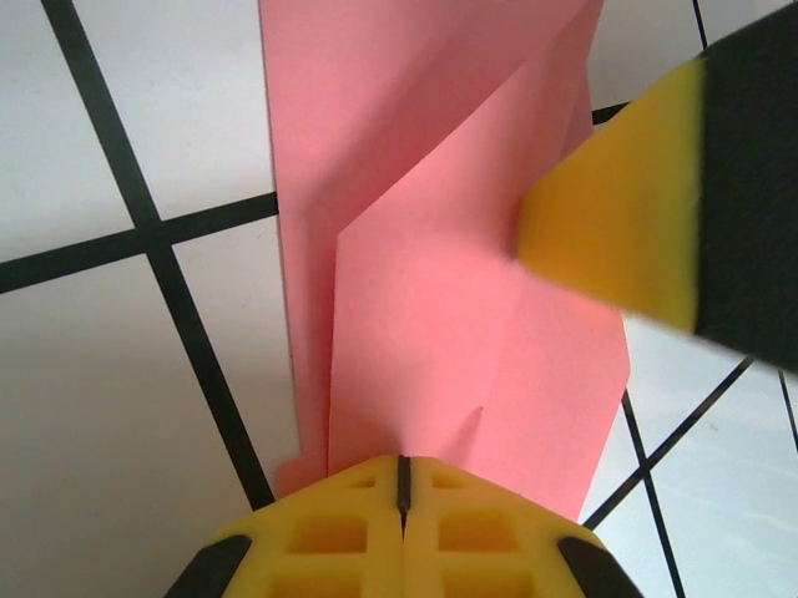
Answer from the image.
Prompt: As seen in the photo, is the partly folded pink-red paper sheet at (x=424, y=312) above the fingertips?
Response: Yes.

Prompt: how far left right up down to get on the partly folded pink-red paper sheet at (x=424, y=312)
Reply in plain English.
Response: Move 0.4 cm to the right and 2.9 cm up.

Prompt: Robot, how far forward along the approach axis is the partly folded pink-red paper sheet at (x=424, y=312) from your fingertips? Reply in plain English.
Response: Something like 1.4 cm.

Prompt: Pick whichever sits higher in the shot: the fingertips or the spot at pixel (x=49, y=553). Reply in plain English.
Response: In the shot, the fingertips appear higher than the spot at pixel (x=49, y=553).

